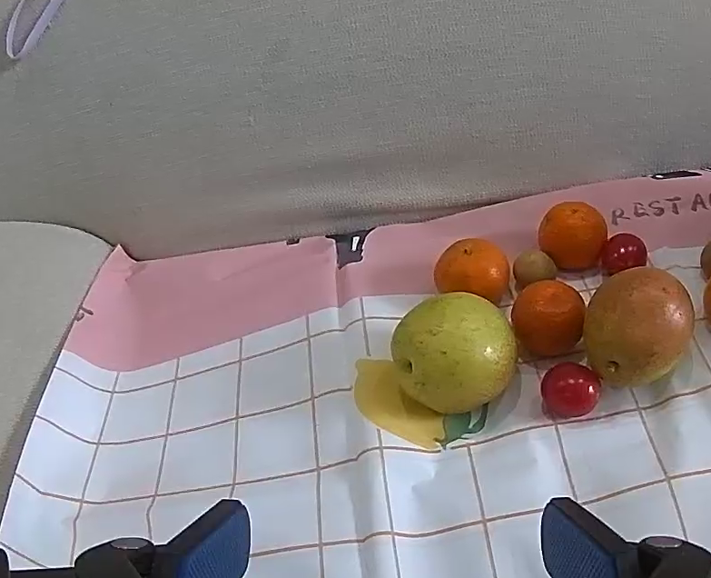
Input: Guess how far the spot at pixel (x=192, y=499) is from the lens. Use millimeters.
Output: Close to 360 mm.
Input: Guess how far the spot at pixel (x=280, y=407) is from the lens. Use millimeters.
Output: Close to 400 mm.
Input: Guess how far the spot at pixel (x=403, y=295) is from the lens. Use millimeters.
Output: Close to 443 mm.
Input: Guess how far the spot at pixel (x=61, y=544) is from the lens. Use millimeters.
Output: Close to 343 mm.
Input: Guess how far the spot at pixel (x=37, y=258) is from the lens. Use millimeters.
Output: Close to 533 mm.
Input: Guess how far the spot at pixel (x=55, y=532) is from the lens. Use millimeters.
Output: Close to 347 mm.
